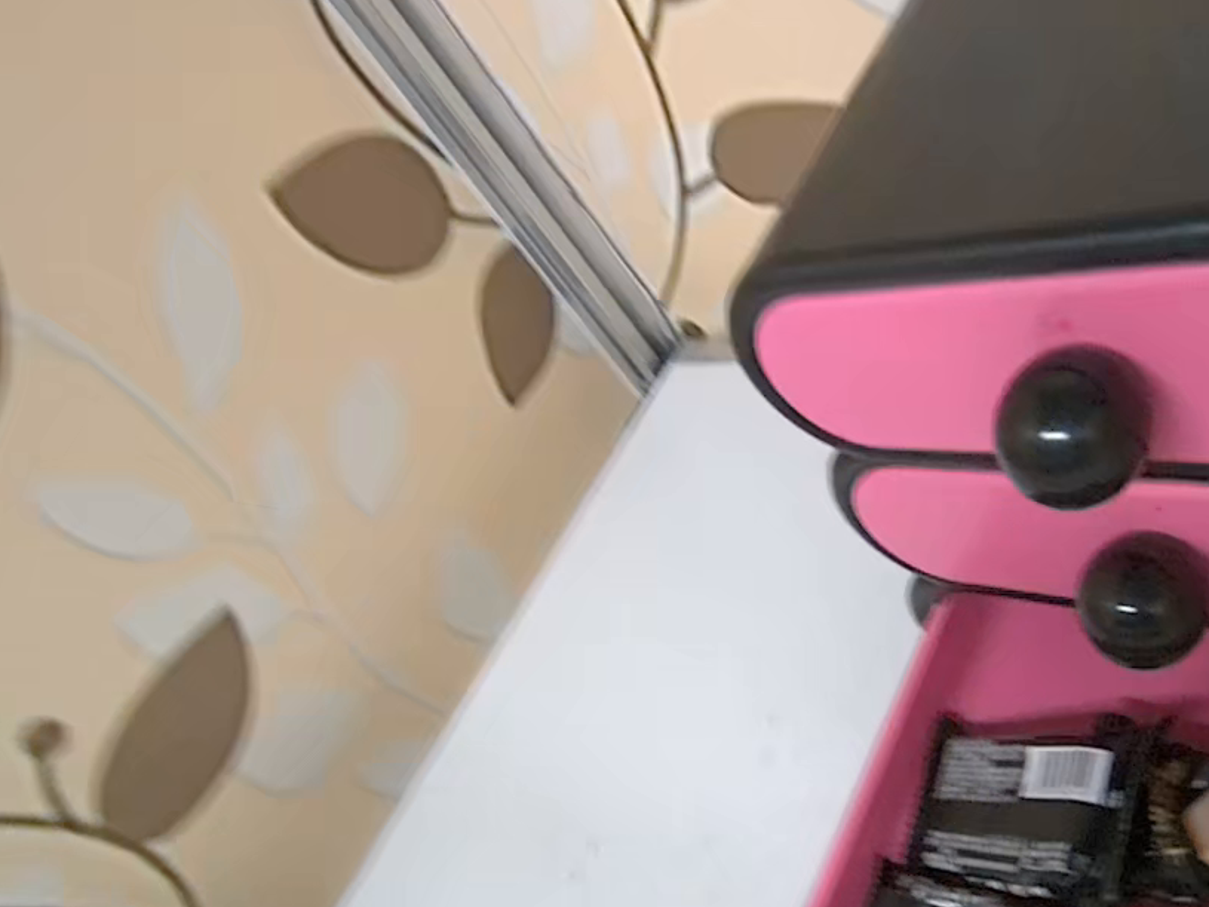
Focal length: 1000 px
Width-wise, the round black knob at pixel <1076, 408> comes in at 2.8cm.
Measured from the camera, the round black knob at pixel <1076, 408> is 19.2cm away.
